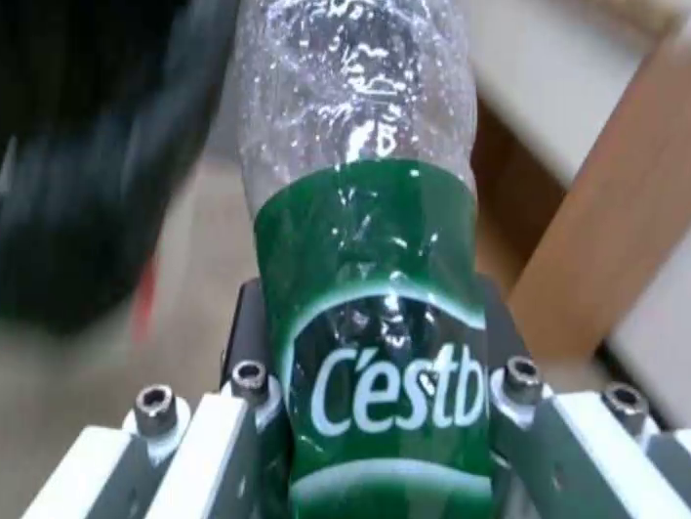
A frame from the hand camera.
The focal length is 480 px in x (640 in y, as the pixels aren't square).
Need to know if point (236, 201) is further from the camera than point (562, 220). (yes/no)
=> yes
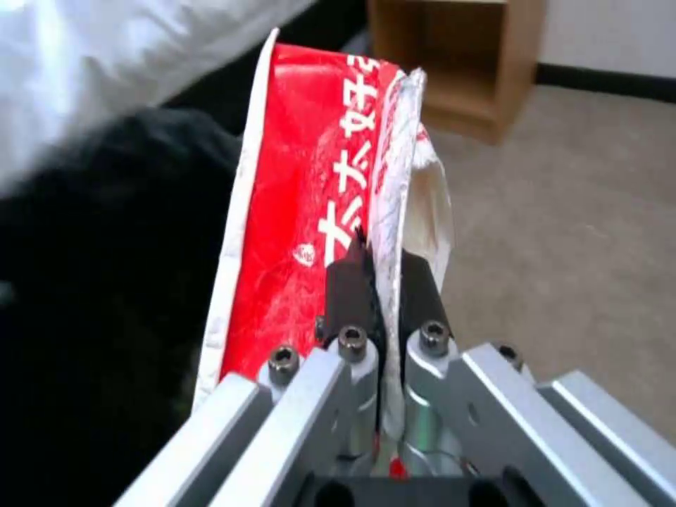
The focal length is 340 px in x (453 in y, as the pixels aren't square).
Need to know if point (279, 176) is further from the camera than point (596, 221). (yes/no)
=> no
